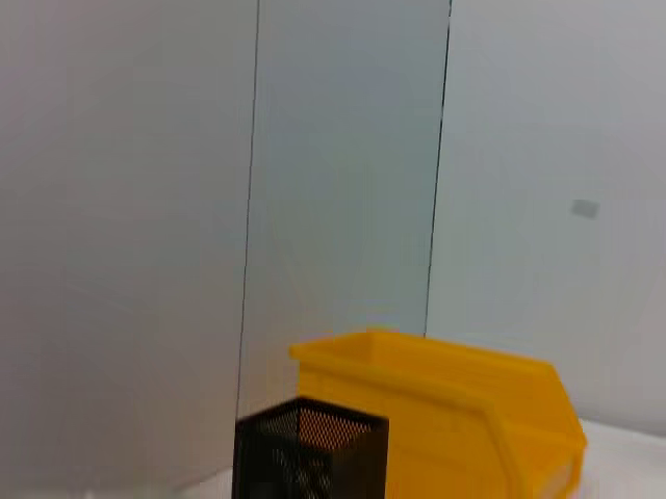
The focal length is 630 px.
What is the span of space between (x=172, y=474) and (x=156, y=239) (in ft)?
0.63

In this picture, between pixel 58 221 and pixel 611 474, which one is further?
pixel 611 474

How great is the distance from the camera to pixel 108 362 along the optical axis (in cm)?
44.5

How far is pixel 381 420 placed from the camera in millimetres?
408

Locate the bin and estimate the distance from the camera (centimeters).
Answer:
(447, 417), 45.9 centimeters

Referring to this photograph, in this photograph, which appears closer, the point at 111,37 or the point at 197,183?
the point at 111,37

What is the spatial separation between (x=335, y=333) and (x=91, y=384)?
31.1cm

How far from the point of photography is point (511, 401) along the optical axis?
0.56 m

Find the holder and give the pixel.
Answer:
[309, 452]

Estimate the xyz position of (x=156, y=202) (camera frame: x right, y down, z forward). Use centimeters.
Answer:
(-12.4, -3.7, 46.6)

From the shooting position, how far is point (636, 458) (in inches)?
26.11

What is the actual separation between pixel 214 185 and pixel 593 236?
20.06 inches

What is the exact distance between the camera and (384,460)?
0.40 m

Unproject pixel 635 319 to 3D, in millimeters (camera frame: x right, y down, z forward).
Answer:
(373, 81, 772)

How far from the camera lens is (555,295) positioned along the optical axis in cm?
82.0

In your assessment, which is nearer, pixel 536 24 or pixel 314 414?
pixel 314 414

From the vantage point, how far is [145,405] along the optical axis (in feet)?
1.56

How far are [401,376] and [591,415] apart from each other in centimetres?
43.1

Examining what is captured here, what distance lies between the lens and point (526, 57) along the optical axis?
2.742 ft
